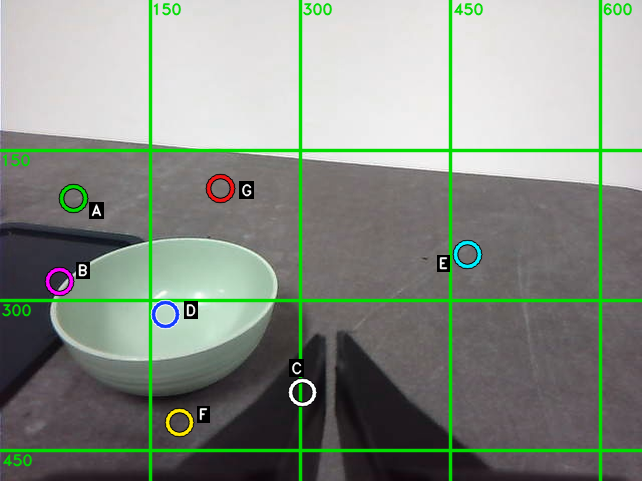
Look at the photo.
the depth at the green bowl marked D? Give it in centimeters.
Its depth is about 35.6 centimetres.

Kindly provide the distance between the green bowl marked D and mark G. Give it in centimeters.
27.2 centimetres

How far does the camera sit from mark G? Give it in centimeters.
Looks like 59.6 centimetres.

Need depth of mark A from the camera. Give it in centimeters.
That's 53.9 centimetres.

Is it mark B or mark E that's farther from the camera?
Mark E is the farther one.

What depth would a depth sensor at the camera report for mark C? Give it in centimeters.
Mark C sits about 9.0 centimetres away.

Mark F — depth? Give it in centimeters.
Roughly 27.1 centimetres.

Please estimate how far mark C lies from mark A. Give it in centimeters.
That's roughly 54.3 centimetres.

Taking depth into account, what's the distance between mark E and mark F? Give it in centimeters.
My estimate is 32.8 centimetres.

